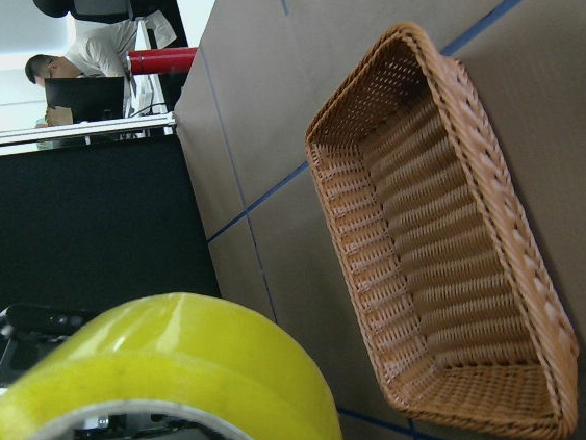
Along the viewing direction, how far away is the spot at 310,15? Answer in a sentence.

The depth of the spot at 310,15 is 64.5 centimetres.

Give me the range from the camera to the spot at 2,196. Answer in a sentence.

As far as I can tell, the spot at 2,196 is 125.1 centimetres from the camera.

How far apart are the spot at 170,132 and the spot at 310,15 in real space, point to point? Answer in a sentence.

The Euclidean distance from the spot at 170,132 to the spot at 310,15 measures 89.0 centimetres.

The spot at 170,132 or the spot at 248,153, farther from camera? Answer in a sentence.

Given the spot at 170,132 and the spot at 248,153, the farther one from the lens is the spot at 170,132.

does the spot at 495,153 exceed 70 centimetres in distance from the camera
Yes or no?

No.

Where along the depth axis is the spot at 222,149, counting from the camera? Answer in a sentence.

Along the camera's viewing axis, the spot at 222,149 is 110.5 centimetres out.

